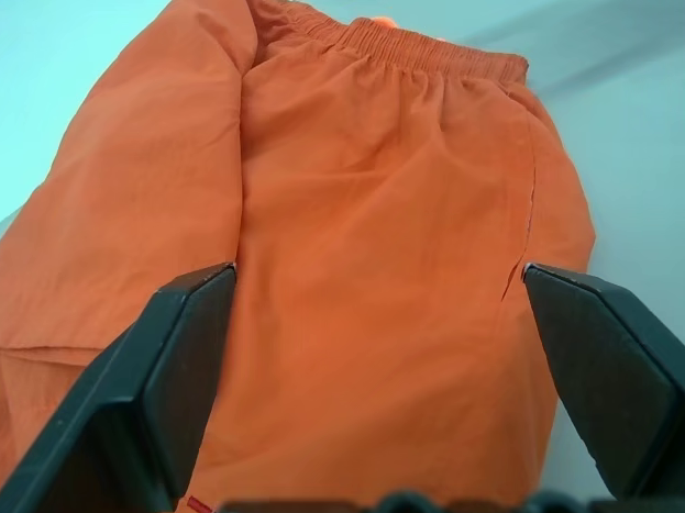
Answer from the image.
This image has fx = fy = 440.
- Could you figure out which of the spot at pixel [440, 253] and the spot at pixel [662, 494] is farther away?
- The spot at pixel [440, 253].
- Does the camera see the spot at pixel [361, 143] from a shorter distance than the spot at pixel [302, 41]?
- Yes.
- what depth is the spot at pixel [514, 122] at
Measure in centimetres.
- 22.8 cm.
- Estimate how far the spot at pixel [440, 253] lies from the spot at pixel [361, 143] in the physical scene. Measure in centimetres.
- 8.7 cm.
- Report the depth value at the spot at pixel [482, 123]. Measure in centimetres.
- 23.6 cm.
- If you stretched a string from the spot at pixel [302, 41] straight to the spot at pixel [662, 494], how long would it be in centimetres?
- 31.7 cm.
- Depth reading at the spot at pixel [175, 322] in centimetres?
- 7.0 cm.
